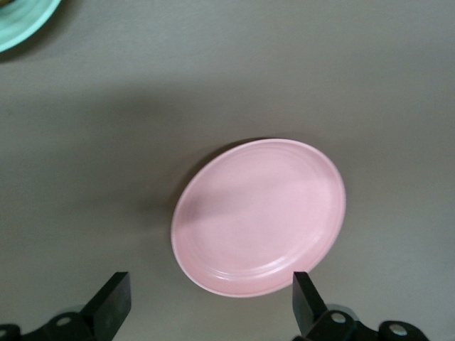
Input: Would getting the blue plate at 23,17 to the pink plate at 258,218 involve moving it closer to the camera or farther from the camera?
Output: farther
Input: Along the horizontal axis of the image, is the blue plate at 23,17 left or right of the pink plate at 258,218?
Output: left
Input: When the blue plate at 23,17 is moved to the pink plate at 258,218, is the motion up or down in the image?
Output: down
